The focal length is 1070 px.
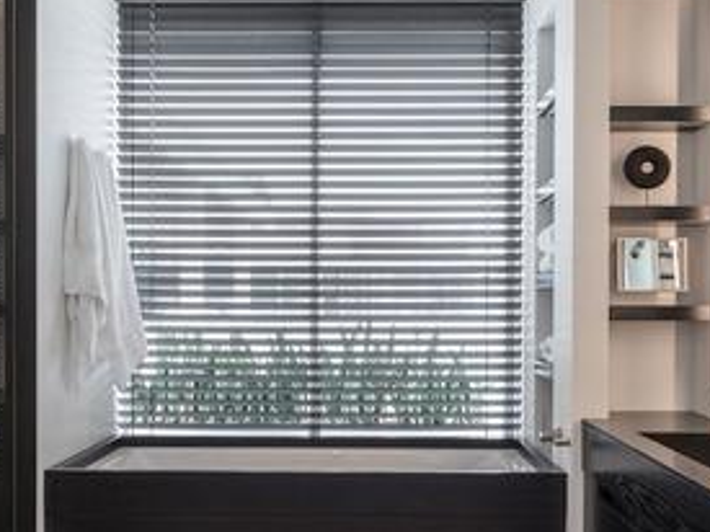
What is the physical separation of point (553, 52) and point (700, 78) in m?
0.57

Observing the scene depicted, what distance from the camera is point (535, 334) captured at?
4.15 metres

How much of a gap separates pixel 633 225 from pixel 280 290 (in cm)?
148

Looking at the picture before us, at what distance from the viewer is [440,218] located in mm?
4408

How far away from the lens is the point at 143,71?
4.44m

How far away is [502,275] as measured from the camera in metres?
4.41

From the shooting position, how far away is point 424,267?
173 inches

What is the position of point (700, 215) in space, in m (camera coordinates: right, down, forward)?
(1.11, -0.16, 3.46)

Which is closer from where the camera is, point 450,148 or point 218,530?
point 218,530

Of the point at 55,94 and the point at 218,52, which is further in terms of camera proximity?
the point at 218,52

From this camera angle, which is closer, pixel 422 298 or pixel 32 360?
pixel 32 360

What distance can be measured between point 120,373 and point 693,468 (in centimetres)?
218

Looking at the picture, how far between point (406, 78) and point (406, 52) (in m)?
0.11

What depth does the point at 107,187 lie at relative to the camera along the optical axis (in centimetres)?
389

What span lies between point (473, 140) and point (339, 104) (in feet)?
1.87

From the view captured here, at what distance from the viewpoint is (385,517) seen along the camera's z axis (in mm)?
3551

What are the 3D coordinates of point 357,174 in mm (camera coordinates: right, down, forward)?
(10, -374, 4421)

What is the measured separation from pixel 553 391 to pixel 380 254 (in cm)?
97

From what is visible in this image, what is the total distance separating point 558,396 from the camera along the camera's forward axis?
12.0 ft

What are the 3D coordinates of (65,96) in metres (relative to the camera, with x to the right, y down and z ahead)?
(-1.00, -0.58, 3.74)

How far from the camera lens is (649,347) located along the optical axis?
3729 millimetres
